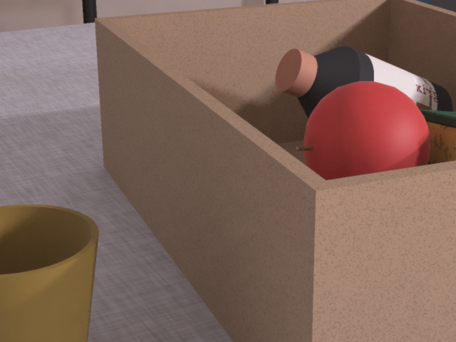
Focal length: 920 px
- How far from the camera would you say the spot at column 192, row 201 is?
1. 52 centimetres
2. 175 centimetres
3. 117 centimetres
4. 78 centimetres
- 1
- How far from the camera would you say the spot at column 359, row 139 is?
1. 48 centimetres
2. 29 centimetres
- 1
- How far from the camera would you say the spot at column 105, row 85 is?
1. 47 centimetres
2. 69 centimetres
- 2
